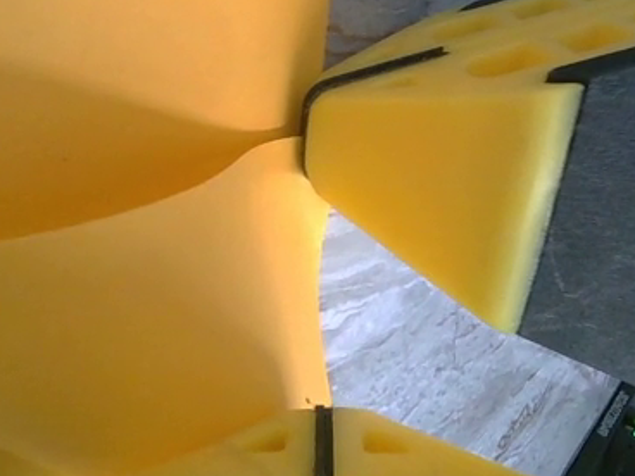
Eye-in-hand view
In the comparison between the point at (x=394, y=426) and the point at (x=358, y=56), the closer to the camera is the point at (x=394, y=426).
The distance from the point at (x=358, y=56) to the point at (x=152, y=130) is 0.04 meters.
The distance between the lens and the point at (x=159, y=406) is 0.09 meters.
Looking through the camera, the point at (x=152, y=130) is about 0.08 meters away.
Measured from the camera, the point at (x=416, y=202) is 0.09 meters away.
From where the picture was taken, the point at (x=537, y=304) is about 0.09 meters away.
